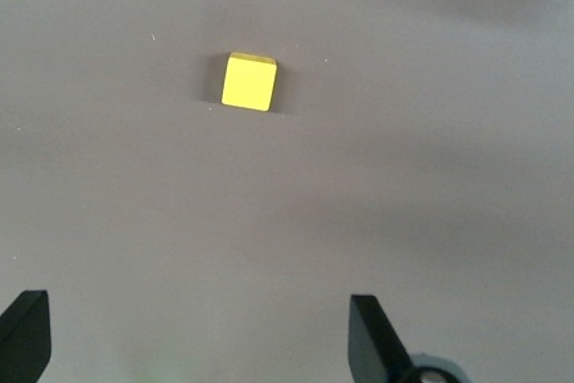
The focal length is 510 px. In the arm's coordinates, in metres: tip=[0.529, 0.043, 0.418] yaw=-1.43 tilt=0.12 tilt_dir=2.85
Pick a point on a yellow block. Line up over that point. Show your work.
Yellow block: pixel (251, 73)
Going straight down, the gripper lands at: (241, 97)
Error right in the image ≈ 0.010 m
Error up in the image ≈ 0.025 m
Image right, in the arm's axes = (cos(yaw), sin(yaw)) = (cos(-1.43), sin(-1.43)) = (0.140, -0.990)
Image up, in the arm's axes = (-sin(yaw), cos(yaw)) = (0.990, 0.140)
Move = error right · image right + error up · image up = 0.010 · (0.140, -0.990) + 0.025 · (0.990, 0.140) = (0.026, -0.006) m
New position = tip + move = (0.529, 0.043) + (0.026, -0.006) = (0.555, 0.037) m
Length of the move = √(0.026² + (-0.006)²) = 0.027 m
Lined up before the move (within 0.02 m)? 0.027 ≥ 0.02, so no
